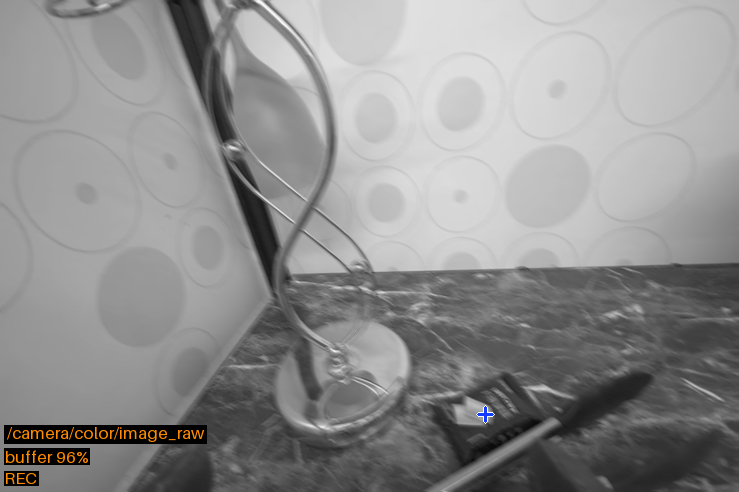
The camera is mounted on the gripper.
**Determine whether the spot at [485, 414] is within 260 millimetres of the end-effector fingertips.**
yes

